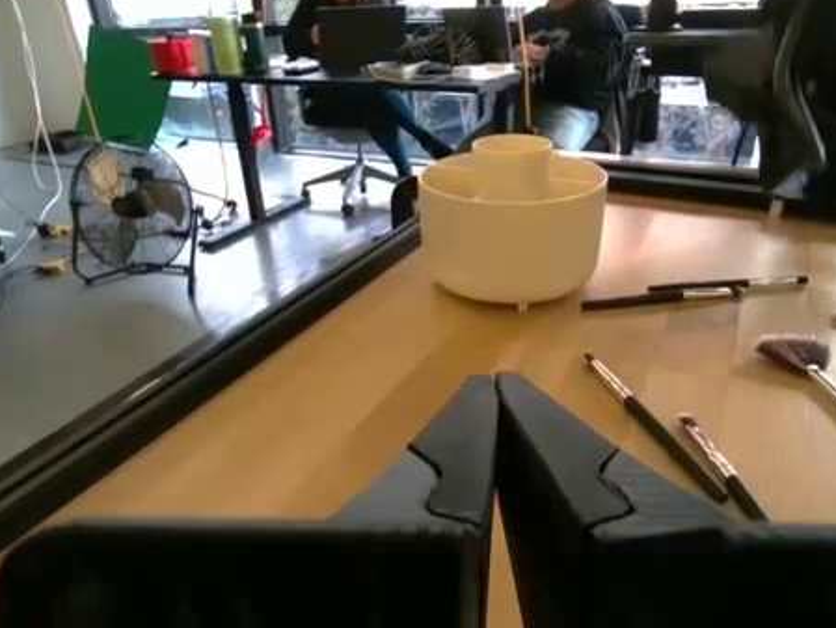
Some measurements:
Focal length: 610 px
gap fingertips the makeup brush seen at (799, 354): 0.364 m
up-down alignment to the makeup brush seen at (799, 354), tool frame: down: 0.114 m
